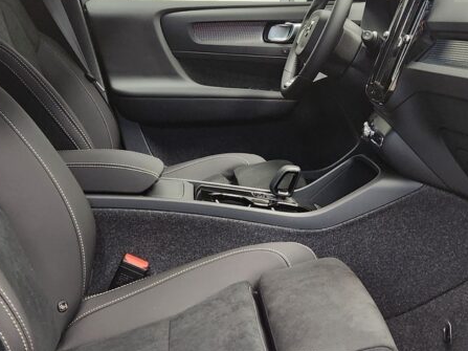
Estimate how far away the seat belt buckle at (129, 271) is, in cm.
141.5
